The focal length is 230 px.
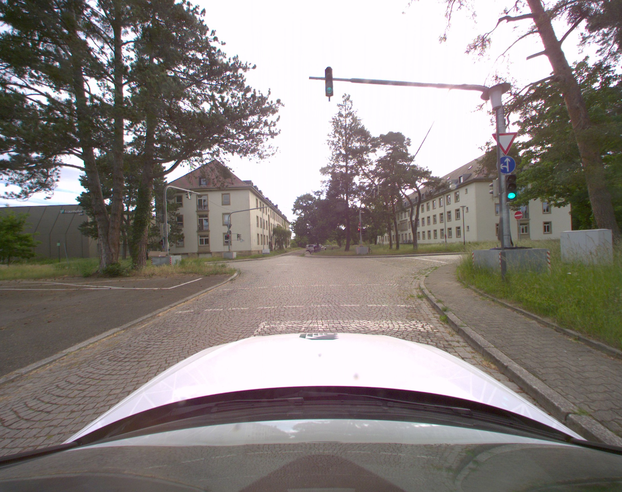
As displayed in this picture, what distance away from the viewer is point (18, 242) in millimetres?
28958

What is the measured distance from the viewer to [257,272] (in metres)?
14.3

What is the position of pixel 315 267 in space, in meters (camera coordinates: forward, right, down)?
(16.28, 0.03, 1.54)

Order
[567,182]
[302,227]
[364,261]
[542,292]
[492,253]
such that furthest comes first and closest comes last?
1. [302,227]
2. [364,261]
3. [567,182]
4. [492,253]
5. [542,292]

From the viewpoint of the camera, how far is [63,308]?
637cm

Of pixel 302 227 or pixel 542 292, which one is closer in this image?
pixel 542 292

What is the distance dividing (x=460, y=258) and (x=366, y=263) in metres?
9.42

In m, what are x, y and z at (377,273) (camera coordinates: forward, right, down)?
(12.08, 3.24, 1.45)

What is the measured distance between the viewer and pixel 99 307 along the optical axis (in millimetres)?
6369

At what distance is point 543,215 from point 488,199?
10153 millimetres

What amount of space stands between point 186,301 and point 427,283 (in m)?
8.11

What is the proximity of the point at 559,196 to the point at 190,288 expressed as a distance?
25248mm

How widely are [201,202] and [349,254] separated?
30274 mm

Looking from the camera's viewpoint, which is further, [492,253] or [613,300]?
[492,253]

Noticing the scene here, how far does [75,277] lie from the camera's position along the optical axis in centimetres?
1245

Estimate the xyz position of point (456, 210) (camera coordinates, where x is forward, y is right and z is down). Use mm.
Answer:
(46894, 28512, -6806)

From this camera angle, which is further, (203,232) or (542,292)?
(203,232)

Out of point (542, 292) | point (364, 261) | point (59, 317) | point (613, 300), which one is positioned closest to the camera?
point (613, 300)

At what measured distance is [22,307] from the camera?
6475 mm

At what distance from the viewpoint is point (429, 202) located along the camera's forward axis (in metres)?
58.1

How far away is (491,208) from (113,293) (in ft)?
167

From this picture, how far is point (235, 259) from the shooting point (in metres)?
31.1

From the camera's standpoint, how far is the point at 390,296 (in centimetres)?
678
